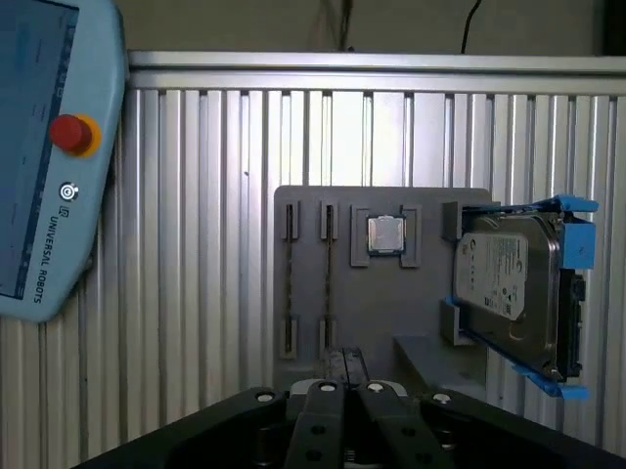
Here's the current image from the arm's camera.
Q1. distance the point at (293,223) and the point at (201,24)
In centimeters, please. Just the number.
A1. 30.3

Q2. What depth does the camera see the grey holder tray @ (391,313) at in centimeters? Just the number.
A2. 36.8

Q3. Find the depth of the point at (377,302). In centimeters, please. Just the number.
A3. 36.8

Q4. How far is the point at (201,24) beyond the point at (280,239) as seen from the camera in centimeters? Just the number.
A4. 10.5

